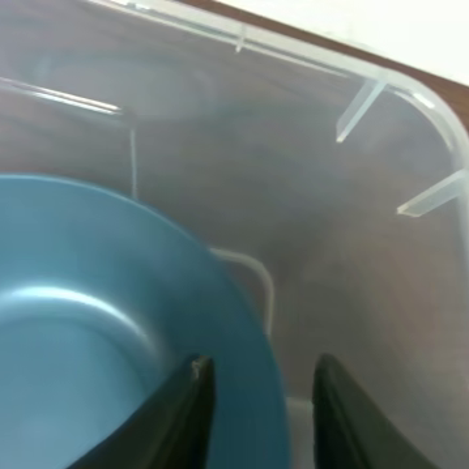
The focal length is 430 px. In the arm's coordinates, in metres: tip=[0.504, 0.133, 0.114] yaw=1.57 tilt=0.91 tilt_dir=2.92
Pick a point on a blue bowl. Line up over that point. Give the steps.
Blue bowl: at (34, 298)
Where the gripper would land: (213, 405)
Error right in the picture ≈ -0.066 m
Error up in the picture ≈ 0.036 m
Picture right, in the arm's axes = (cos(yaw), sin(yaw)) = (cos(1.57), sin(1.57)) = (0.001, 1.000)
Picture up, in the arm's axes = (-sin(yaw), cos(yaw)) = (-1.000, 0.001)
Move = error right × picture right + error up × picture up = -0.066 × (0.001, 1.000) + 0.036 × (-1.000, 0.001) = (-0.036, -0.066) m
Goal = tip + move = (0.504, 0.133) + (-0.036, -0.066) = (0.468, 0.067) m
Length of the move = √((-0.036)² + (-0.066)²) = 0.075 m
Lined up before the move (within 0.02 m)? 0.075 ≥ 0.02, so no
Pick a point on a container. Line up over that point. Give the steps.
Container: at (281, 143)
Where the gripper would land: (213, 405)
Error right in the picture ≈ 0.011 m
Error up in the picture ≈ 0.081 m
Picture right, in the arm's axes = (cos(yaw), sin(yaw)) = (cos(1.57), sin(1.57)) = (0.001, 1.000)
Picture up, in the arm's axes = (-sin(yaw), cos(yaw)) = (-1.000, 0.001)
Move = error right × picture right + error up × picture up = 0.011 × (0.001, 1.000) + 0.081 × (-1.000, 0.001) = (-0.081, 0.011) m
Goal = tip + move = (0.504, 0.133) + (-0.081, 0.011) = (0.423, 0.144) m
Length of the move = √((-0.081)² + 0.011²) = 0.082 m
Lined up before the move (within 0.02 m)? 0.082 ≥ 0.02, so no
